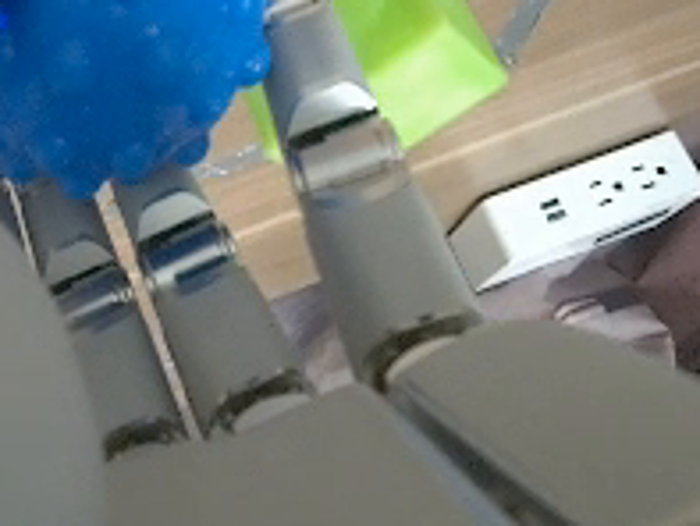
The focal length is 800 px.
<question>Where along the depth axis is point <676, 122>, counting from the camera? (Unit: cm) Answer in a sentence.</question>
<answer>The distance from the camera to point <676, 122> is 62.2 centimetres.</answer>
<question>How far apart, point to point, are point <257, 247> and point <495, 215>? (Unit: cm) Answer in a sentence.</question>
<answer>Point <257, 247> and point <495, 215> sit about 18.3 centimetres from each other.</answer>
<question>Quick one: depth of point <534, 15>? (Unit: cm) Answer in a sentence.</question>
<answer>Point <534, 15> sits 35.6 centimetres from the camera.</answer>
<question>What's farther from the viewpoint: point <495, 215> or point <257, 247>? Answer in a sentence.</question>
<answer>Of point <495, 215> and point <257, 247>, the one farther from the camera is point <495, 215>.</answer>
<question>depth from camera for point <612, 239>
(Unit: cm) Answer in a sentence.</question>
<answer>The distance from the camera to point <612, 239> is 64.3 centimetres.</answer>
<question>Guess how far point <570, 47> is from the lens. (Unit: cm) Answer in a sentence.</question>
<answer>Measured from the camera, point <570, 47> is 40.9 centimetres away.</answer>
